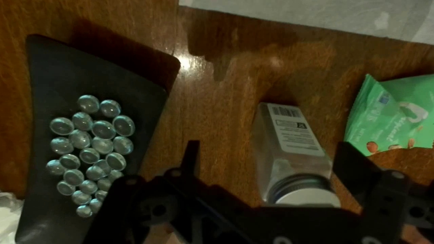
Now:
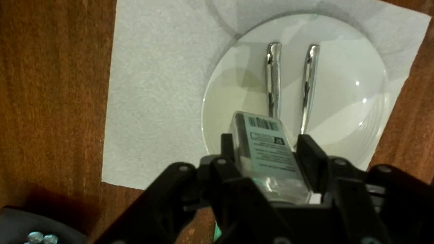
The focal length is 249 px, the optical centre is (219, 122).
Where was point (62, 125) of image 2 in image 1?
out of view
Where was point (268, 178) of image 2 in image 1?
moved
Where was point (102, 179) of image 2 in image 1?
[180, 2]
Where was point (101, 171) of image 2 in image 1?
out of view
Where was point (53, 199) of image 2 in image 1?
[106, 42]
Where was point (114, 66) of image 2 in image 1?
out of view
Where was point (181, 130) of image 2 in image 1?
out of view
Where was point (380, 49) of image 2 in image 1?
out of view
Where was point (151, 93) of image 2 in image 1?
out of view
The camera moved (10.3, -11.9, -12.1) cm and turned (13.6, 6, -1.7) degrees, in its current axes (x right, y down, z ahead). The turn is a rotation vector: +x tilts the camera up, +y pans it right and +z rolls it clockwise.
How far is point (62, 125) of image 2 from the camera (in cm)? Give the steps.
Same point in image 1: out of view, so can't triangulate
Depth ≈ 29.4 cm
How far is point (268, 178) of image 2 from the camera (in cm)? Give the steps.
Same point in image 1: it moved, so can't triangulate
Depth ≈ 13.6 cm
